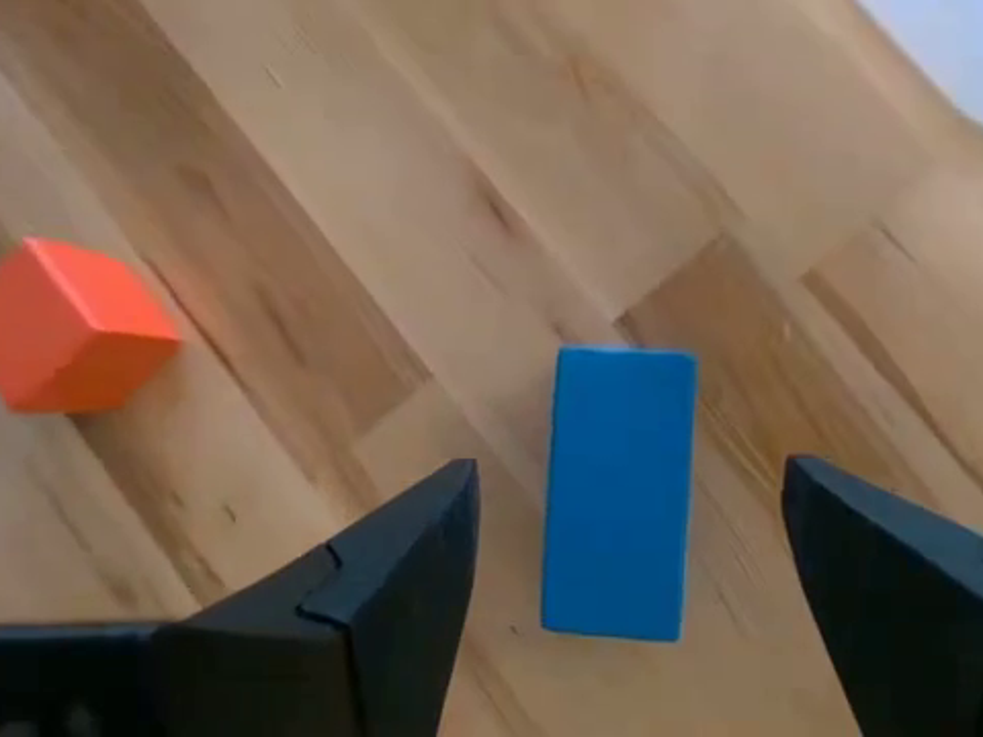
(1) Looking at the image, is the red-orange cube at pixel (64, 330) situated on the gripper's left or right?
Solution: Left.
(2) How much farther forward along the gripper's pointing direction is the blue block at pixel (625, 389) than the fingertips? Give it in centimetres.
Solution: 3.5 centimetres.
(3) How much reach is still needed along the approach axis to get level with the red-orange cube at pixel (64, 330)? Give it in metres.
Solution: 0.051 metres.
